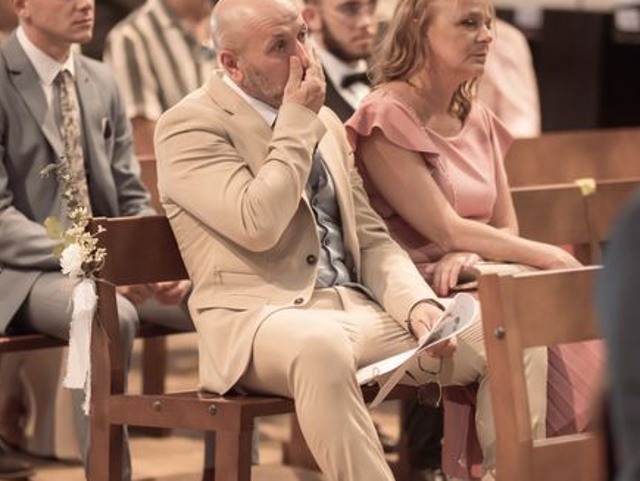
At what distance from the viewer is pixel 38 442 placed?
26.6ft

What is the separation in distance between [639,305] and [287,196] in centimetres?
304

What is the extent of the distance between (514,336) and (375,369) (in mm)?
857

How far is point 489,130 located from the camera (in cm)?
685

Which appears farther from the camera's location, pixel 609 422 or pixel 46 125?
pixel 46 125

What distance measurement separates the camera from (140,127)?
8653mm

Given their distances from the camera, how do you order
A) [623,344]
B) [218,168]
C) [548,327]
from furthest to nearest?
[218,168] → [548,327] → [623,344]

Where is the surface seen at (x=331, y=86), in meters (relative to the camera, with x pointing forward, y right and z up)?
(8.26, 0.04, 0.48)

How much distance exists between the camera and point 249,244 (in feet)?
19.2

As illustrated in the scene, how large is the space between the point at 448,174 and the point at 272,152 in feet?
2.85

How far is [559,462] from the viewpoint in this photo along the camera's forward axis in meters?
5.09

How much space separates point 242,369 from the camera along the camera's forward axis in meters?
5.72

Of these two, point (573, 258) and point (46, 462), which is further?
point (46, 462)

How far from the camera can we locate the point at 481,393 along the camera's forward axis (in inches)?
235

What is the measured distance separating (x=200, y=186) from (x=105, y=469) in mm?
676

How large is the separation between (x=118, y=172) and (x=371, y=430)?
6.35 ft

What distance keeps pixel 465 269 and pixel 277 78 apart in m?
0.73

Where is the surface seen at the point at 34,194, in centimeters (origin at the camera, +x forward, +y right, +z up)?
(687, -74, 12)

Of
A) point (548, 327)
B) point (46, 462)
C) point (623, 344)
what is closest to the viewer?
point (623, 344)

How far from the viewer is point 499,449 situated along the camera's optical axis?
504 cm

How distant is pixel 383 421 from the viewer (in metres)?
9.07

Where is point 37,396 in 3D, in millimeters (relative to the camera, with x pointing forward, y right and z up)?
(8093, -865, -477)

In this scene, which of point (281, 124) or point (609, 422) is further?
point (281, 124)
